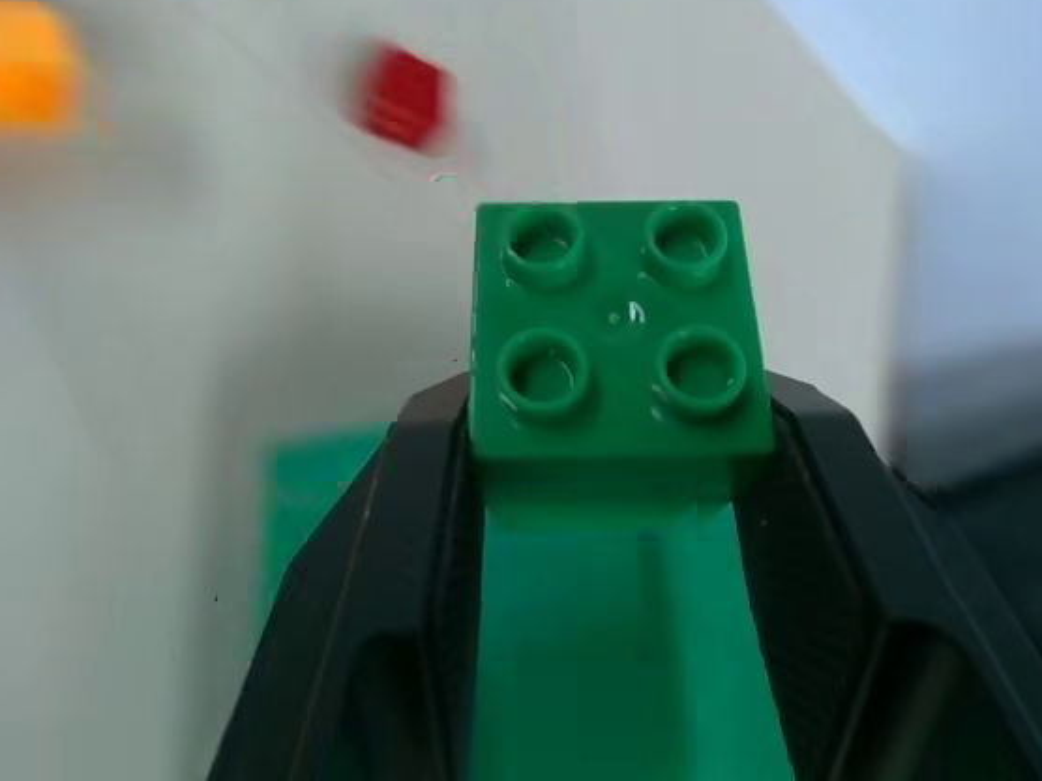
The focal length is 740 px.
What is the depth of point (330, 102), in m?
0.282
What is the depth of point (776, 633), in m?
0.075
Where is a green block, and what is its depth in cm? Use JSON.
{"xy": [621, 397], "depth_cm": 7.6}
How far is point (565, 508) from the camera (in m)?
0.090
